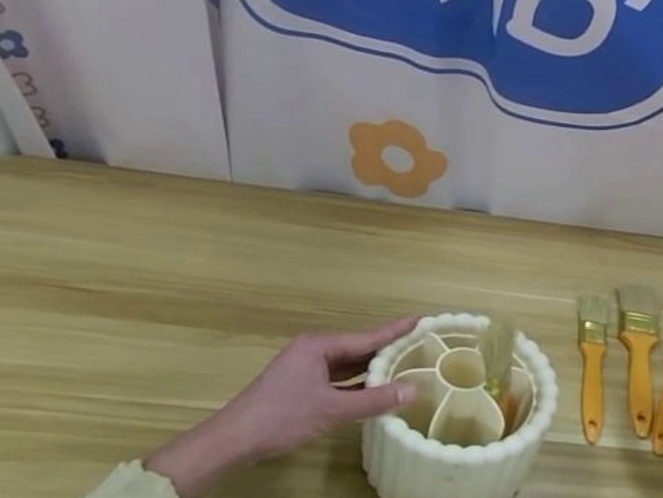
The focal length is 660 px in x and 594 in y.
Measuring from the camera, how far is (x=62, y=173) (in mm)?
756

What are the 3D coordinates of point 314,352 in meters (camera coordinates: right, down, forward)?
(-0.009, 0.069, 0.415)

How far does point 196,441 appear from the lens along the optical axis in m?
0.37

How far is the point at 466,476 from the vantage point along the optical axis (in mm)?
389

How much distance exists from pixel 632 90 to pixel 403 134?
0.22 meters

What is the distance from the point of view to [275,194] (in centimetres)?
73.6

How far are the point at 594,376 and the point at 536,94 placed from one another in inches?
11.10

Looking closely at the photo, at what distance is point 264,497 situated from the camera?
0.48 m

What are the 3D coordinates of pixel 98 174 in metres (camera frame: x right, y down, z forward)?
(-0.230, -0.084, 0.761)

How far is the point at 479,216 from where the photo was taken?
71.3 cm

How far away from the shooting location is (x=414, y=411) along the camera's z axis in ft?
1.37

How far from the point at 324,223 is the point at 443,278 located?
140 mm

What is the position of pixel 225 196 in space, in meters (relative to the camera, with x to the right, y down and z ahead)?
(-0.104, -0.059, 0.731)

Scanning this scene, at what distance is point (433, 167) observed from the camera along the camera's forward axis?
0.68 metres

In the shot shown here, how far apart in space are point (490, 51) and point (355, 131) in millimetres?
173

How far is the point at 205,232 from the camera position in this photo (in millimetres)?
684
